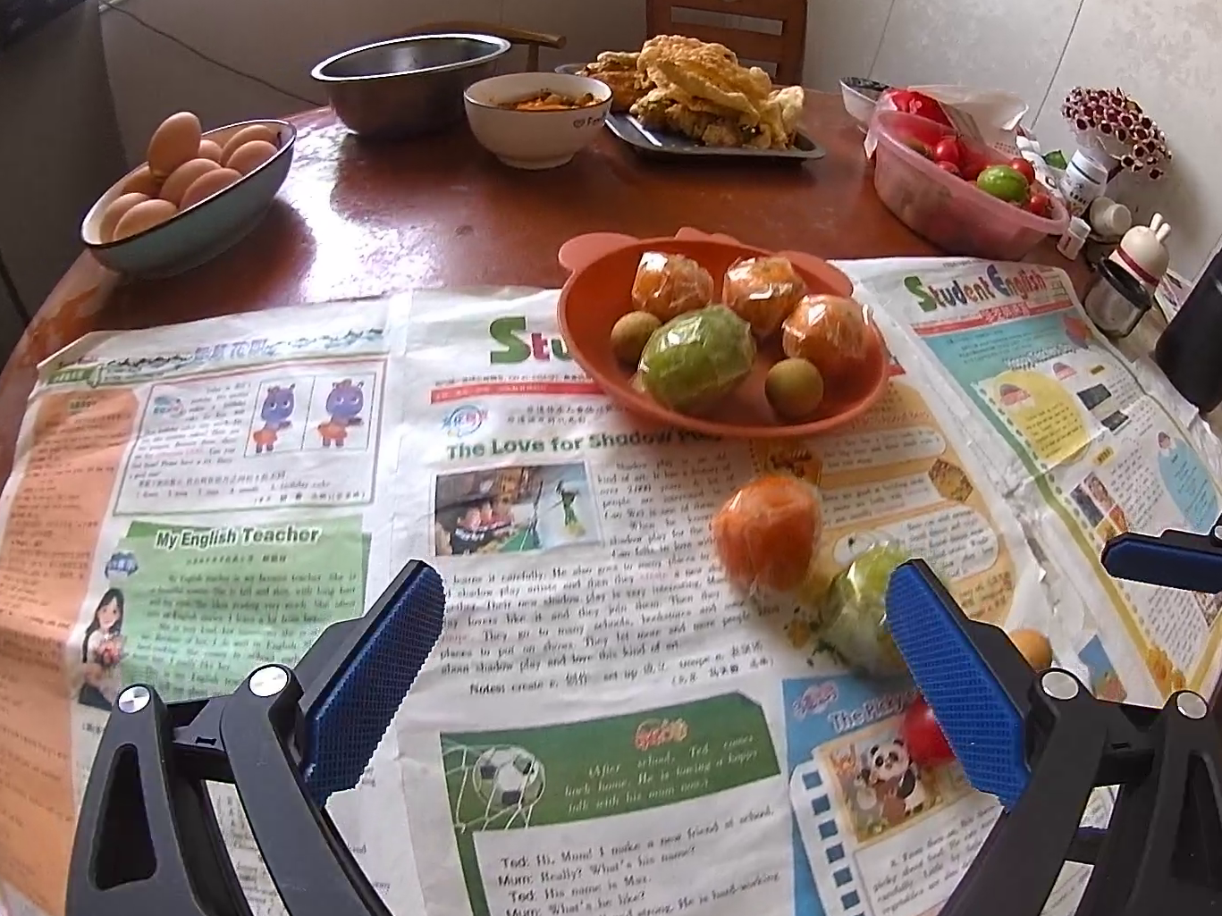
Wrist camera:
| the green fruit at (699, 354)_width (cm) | 5 |
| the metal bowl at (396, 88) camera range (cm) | 34 |
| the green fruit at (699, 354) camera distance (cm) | 20 |
